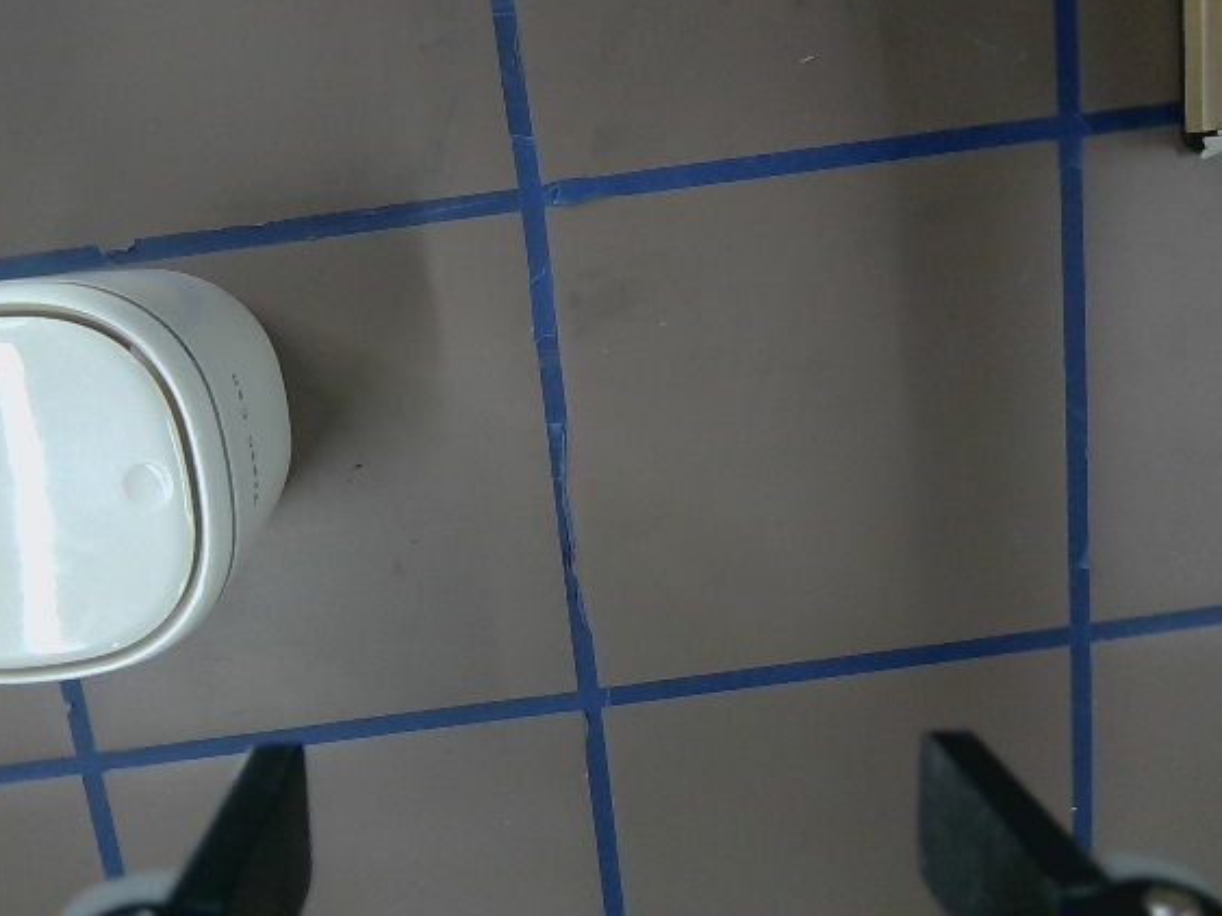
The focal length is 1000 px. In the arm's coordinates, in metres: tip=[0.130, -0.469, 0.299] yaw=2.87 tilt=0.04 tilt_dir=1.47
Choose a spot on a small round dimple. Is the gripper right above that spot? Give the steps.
Small round dimple: at (148, 487)
Where the gripper would land: (556, 436)
Error right in the picture ≈ -0.133 m
Error up in the picture ≈ 0.011 m, after correcting for the viewing angle (in raw pixels, the point is below the landing spot)
Picture right, in the arm's axes = (cos(yaw), sin(yaw)) = (cos(2.87), sin(2.87)) = (-0.963, 0.268)
Picture up, in the arm's axes = (-sin(yaw), cos(yaw)) = (-0.268, -0.963)
Move = error right × picture right + error up × picture up = -0.133 × (-0.963, 0.268) + 0.011 × (-0.268, -0.963) = (0.125, -0.046) m
Target = tip + move = (0.130, -0.469) + (0.125, -0.046) = (0.255, -0.515) m
Length of the move = √(0.125² + (-0.046)²) = 0.133 m
Lined up (within 0.02 m)? 0.133 ≥ 0.02, so no
